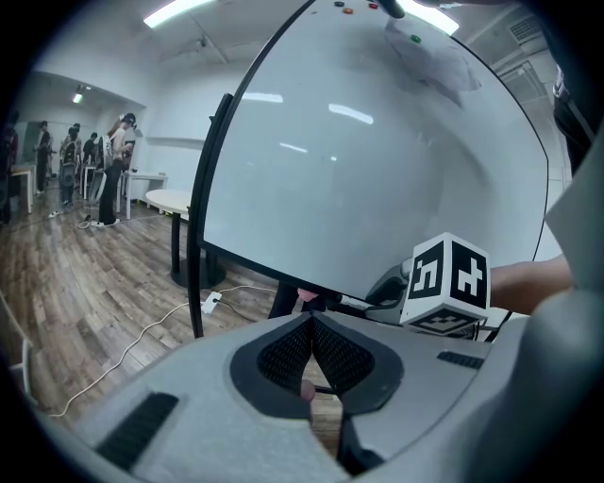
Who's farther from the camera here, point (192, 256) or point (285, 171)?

point (192, 256)

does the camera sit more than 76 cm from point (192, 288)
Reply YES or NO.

NO

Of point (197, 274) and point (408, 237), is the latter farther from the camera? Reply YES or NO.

NO

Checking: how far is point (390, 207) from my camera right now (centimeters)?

around 21.7 cm

